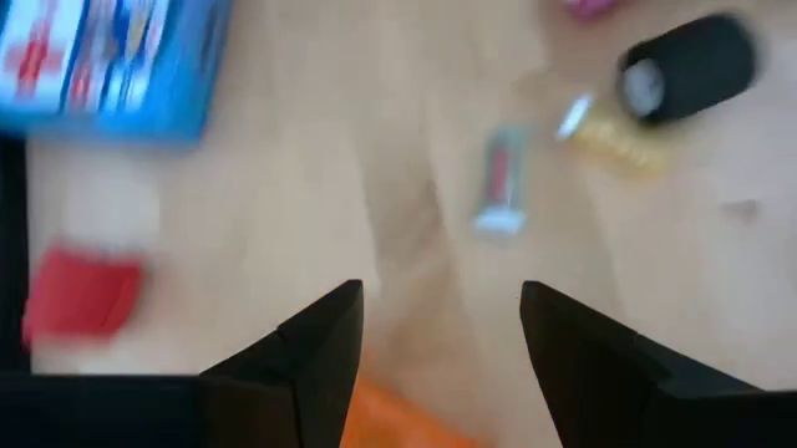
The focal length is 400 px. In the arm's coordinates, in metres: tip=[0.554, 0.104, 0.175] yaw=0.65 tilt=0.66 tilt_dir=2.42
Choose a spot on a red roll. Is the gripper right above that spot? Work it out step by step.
Red roll: pixel (81, 294)
Going straight down, the gripper lands at: (456, 328)
Gap right in the image ≈ -0.222 m
Gap up in the image ≈ 0.018 m
Image right, in the arm's axes = (cos(yaw), sin(yaw)) = (cos(0.65), sin(0.65)) = (0.796, 0.605)
Image up, in the arm's axes = (-sin(yaw), cos(yaw)) = (-0.605, 0.796)
Move = gap right × image right + gap up × image up = -0.222 × (0.796, 0.605) + 0.018 × (-0.605, 0.796) = (-0.188, -0.120) m
New position = tip + move = (0.554, 0.104) + (-0.188, -0.120) = (0.366, -0.016) m
Distance to move = √((-0.188)² + (-0.120)²) = 0.223 m
Lined up (within 0.02 m)? 0.223 ≥ 0.02, so no
